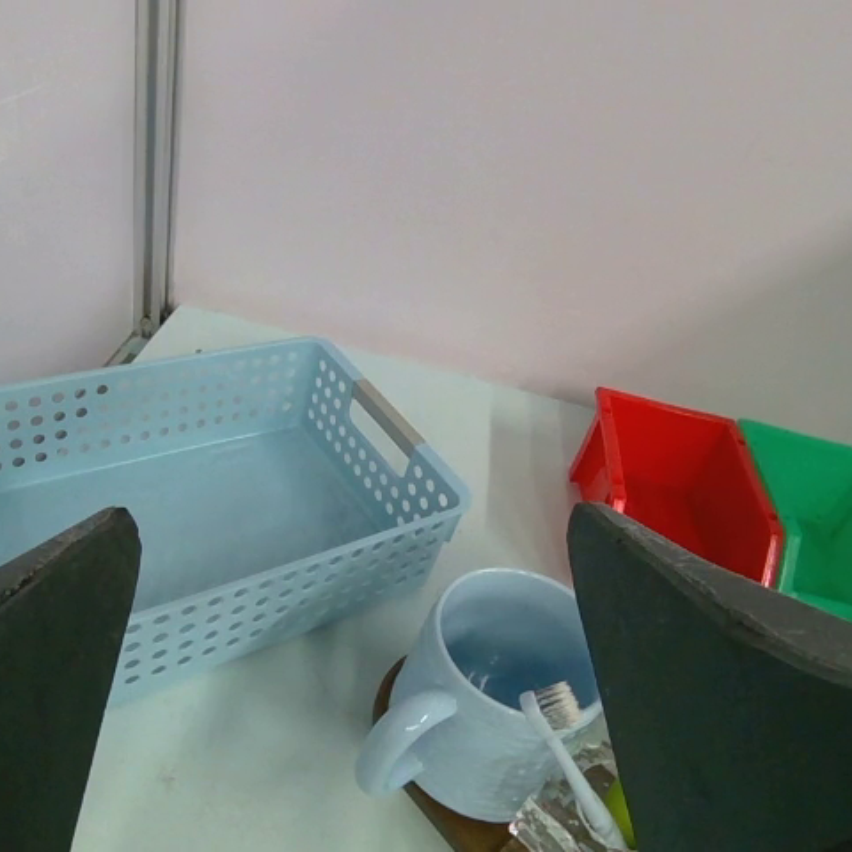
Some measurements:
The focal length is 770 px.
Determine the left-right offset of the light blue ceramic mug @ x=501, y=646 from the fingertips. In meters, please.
Right: 0.081 m.
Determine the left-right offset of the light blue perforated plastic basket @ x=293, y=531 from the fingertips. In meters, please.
Left: 0.045 m.
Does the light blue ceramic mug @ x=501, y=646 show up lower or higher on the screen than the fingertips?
Lower.
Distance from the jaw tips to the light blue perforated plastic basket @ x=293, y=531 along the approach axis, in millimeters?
218 mm.
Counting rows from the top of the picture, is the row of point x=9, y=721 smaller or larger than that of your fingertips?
Larger.
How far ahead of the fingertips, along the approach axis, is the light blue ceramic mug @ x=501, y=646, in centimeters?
9.9 cm.
